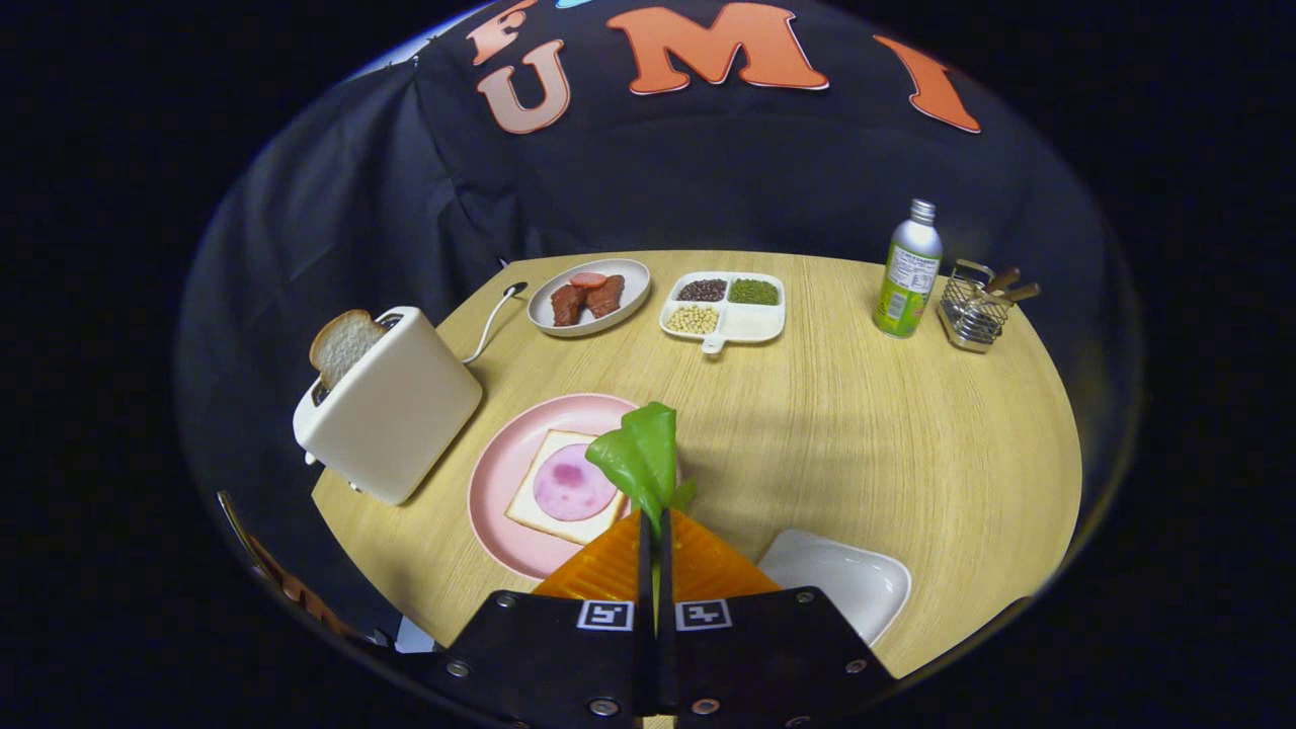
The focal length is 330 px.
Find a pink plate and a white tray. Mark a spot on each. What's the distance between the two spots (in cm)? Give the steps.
Pink plate: pixel (533, 553), depth ≈ 23.7 cm
White tray: pixel (749, 325), depth ≈ 40.1 cm
Gap across the image ≈ 33.5 cm
Depth gap = 40.1 - 23.7 = 16.4 cm
Total distance = √(gap across the image² + depth gap²) = √(33.5² + 16.4²) = 37.3 cm
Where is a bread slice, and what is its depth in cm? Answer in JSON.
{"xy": [523, 509], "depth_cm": 25.3}
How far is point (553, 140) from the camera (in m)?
0.619
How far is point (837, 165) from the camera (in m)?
0.426
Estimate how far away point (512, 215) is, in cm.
95.1
